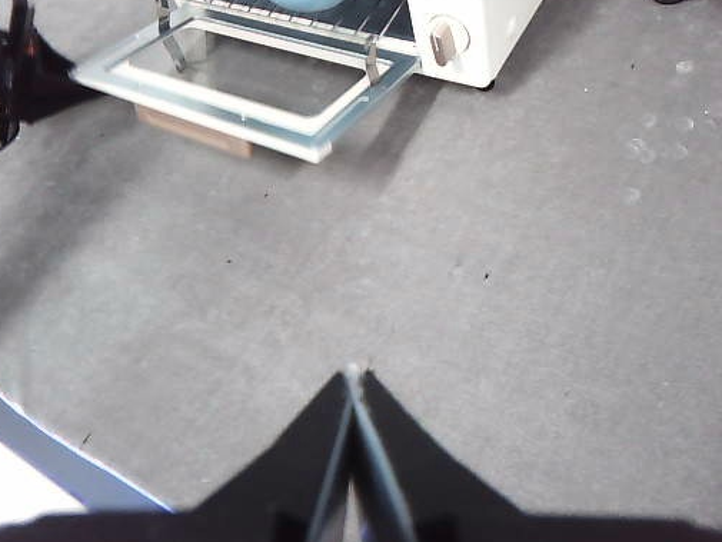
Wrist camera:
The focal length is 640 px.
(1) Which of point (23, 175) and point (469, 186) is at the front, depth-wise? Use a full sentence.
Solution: In the comparison between point (23, 175) and point (469, 186), the closer to the camera is point (469, 186).
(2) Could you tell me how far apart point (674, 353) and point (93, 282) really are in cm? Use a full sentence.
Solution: The direct distance between point (674, 353) and point (93, 282) works out to 46.7 cm.
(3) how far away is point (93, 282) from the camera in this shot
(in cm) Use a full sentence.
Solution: Seen from the camera, point (93, 282) lies at a depth of 57.0 cm.
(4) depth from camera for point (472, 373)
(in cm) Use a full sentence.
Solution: Looking through the camera, point (472, 373) is about 45.5 cm away.
